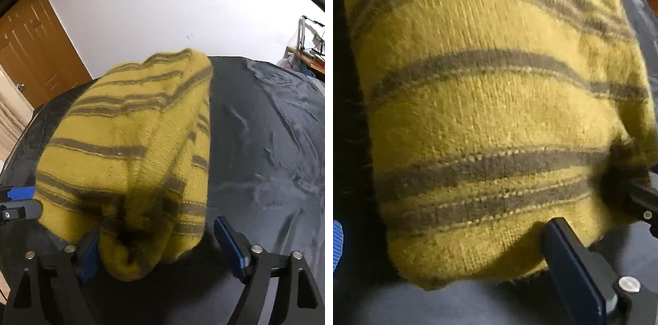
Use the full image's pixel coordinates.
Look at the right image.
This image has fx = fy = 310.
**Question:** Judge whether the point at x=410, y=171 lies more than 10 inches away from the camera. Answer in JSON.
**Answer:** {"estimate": false}

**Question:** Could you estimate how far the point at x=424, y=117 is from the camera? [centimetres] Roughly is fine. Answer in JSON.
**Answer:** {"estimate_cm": 11}

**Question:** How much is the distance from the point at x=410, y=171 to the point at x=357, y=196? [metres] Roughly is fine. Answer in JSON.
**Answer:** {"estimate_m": 0.05}

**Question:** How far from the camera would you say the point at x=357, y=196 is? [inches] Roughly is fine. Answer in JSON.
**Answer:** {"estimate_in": 6}

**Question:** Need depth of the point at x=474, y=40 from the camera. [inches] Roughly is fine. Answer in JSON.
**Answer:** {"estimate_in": 4}

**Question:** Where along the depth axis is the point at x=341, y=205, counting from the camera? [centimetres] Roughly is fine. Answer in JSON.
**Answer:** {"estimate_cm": 14}

